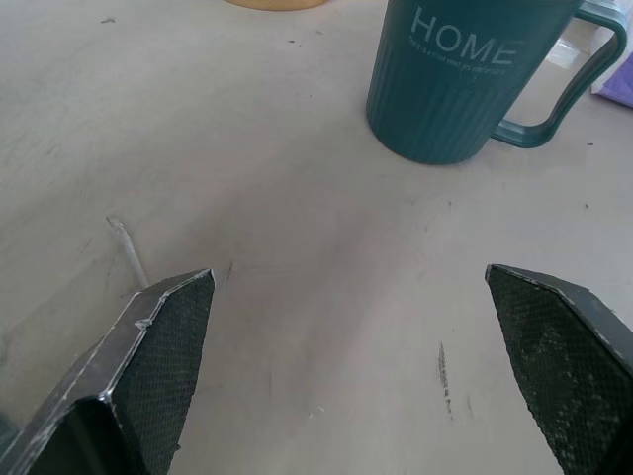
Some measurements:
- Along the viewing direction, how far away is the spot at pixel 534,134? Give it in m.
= 0.198
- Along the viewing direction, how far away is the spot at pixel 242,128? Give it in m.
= 0.201
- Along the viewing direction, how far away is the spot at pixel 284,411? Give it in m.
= 0.133
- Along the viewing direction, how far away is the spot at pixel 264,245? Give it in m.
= 0.166
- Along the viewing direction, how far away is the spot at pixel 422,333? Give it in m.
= 0.153
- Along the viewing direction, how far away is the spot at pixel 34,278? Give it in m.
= 0.149
